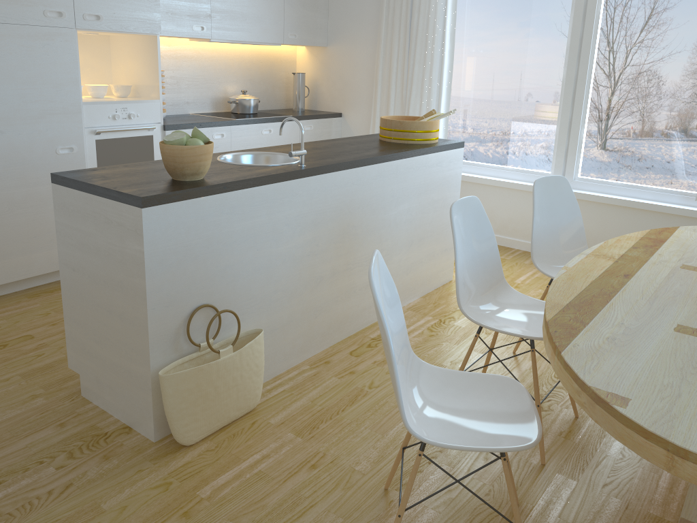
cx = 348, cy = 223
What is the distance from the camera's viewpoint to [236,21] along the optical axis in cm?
476

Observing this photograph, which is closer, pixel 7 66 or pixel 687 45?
pixel 7 66

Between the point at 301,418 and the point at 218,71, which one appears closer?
the point at 301,418

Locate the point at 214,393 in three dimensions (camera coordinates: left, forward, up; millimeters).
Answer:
(506, 2278, -642)

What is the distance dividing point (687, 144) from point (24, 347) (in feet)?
13.9

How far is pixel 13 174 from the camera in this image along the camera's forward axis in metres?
3.43

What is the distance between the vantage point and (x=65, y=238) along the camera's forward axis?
2402 millimetres

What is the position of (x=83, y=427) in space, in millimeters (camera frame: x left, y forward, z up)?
(1036, 2355, -796)

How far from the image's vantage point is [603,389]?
1353mm

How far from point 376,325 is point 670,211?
2.28 meters

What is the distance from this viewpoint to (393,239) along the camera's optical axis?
11.2 ft

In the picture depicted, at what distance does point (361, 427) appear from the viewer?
2.42 metres

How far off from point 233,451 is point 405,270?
1644 mm

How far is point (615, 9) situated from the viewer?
4233 millimetres

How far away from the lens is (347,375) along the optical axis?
2820 mm

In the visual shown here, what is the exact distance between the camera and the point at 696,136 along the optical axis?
4.07 meters

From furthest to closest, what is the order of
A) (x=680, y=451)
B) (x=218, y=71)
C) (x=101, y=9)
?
(x=218, y=71), (x=101, y=9), (x=680, y=451)

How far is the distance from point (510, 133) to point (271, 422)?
10.8 ft

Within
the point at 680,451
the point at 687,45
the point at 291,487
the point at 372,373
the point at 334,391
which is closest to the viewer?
the point at 680,451

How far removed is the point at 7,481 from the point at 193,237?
1027 mm

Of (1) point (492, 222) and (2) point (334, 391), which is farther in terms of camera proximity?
(1) point (492, 222)

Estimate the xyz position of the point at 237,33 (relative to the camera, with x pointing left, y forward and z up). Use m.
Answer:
(0.88, 4.79, 1.52)

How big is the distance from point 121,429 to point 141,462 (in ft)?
0.79
